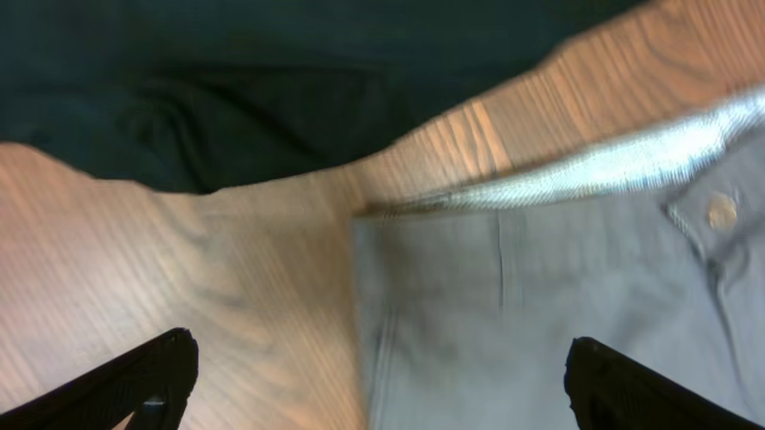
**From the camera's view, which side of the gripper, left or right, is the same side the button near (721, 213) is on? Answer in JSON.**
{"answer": "right"}

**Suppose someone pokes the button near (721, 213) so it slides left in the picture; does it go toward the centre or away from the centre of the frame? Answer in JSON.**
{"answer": "toward the centre"}

